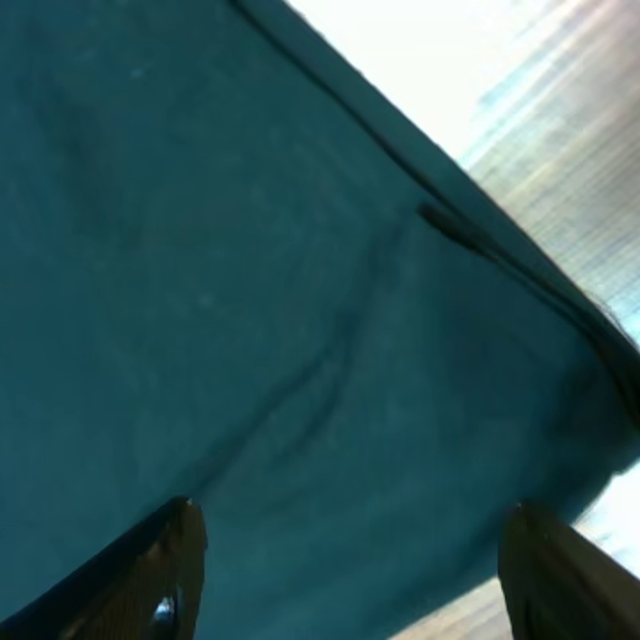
fingertips to the dark cloth @ (136, 303) = 19 cm
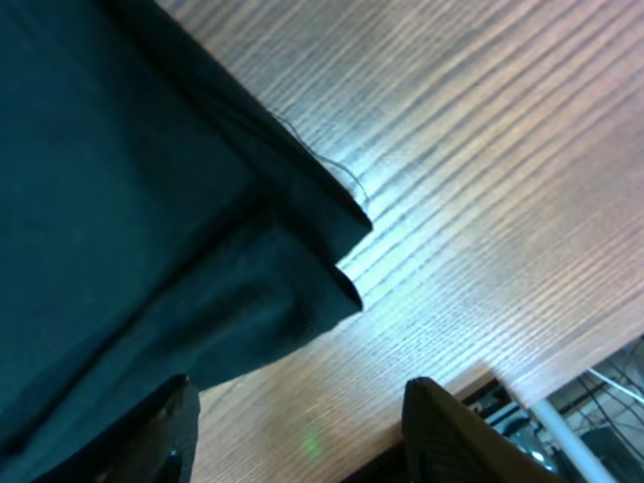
fingertips to the dark cloth @ (117, 228) = 11 cm
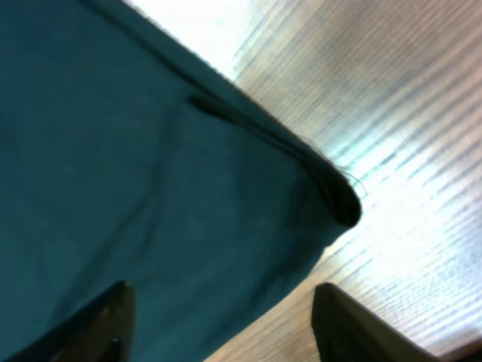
fingertips to the dark cloth @ (101, 171) = 15 cm
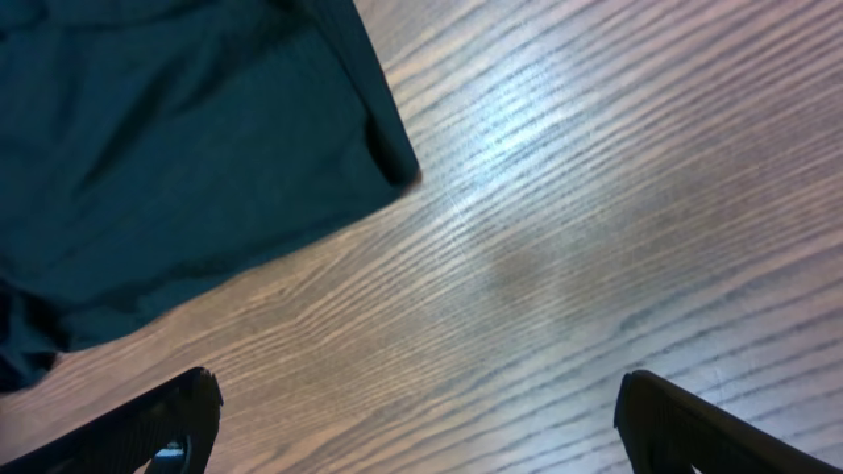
fingertips to the dark cloth @ (203, 138) = 24 cm
